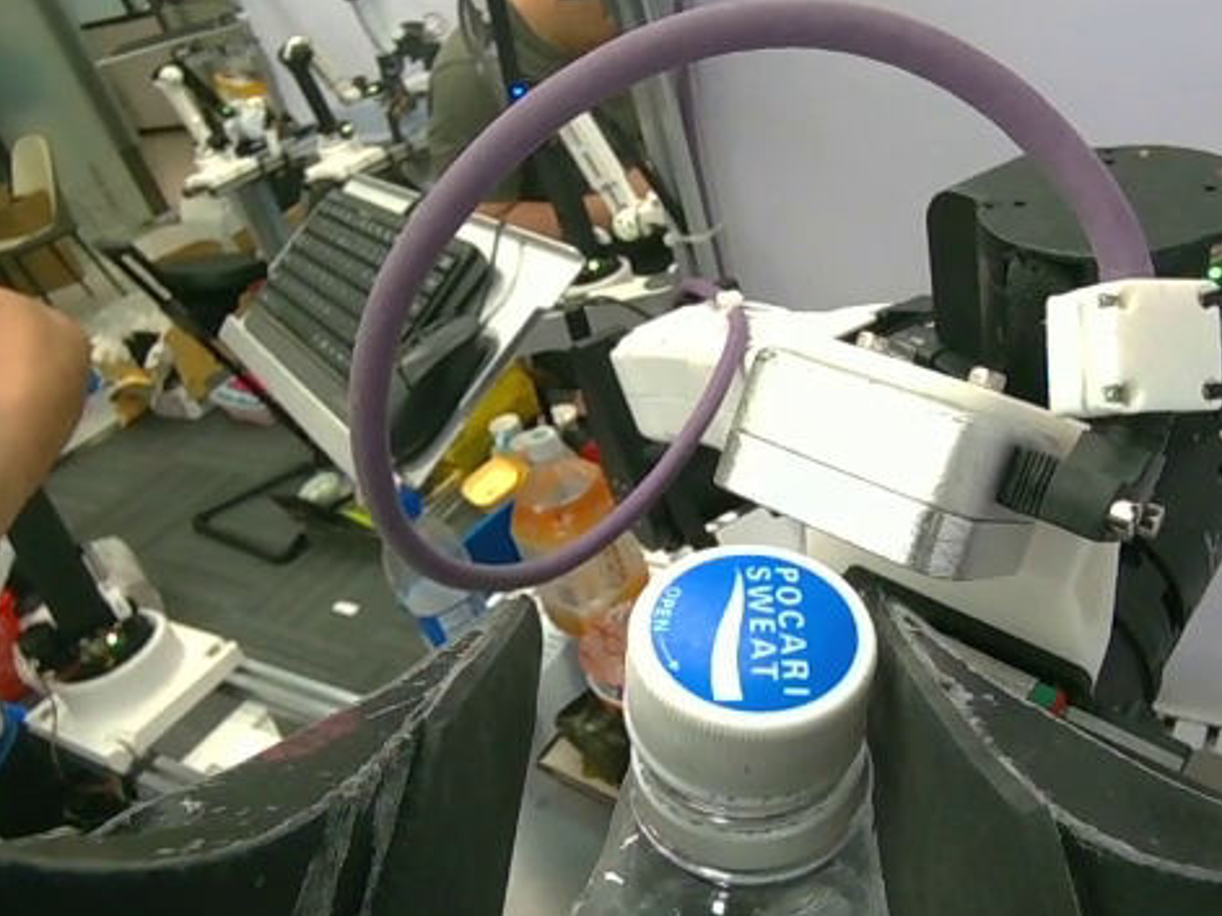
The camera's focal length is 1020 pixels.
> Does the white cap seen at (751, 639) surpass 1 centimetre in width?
yes
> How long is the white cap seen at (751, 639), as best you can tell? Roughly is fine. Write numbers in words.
four centimetres
